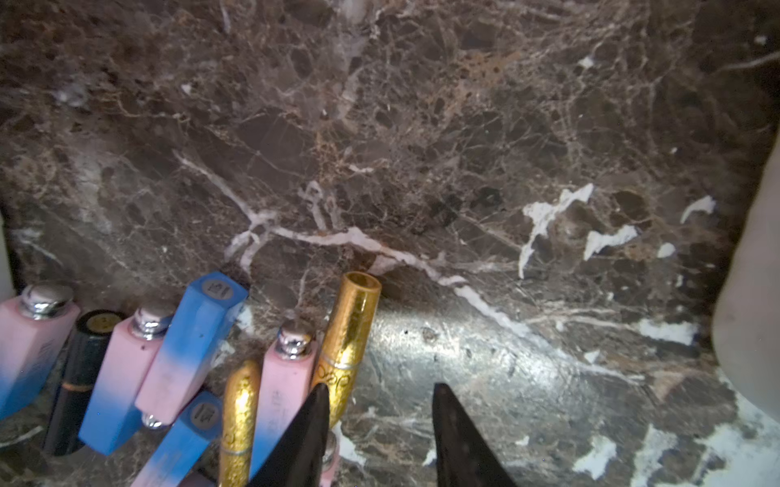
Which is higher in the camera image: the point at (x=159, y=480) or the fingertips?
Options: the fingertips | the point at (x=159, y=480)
the fingertips
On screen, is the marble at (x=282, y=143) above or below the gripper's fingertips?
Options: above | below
above
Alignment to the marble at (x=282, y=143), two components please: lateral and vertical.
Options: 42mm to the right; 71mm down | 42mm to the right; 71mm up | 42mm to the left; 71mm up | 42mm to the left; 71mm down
42mm to the left; 71mm up
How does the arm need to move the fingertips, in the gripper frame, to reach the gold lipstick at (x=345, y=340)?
15mm to the left; 3mm up; 22mm forward
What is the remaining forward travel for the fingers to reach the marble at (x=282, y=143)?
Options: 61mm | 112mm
61mm
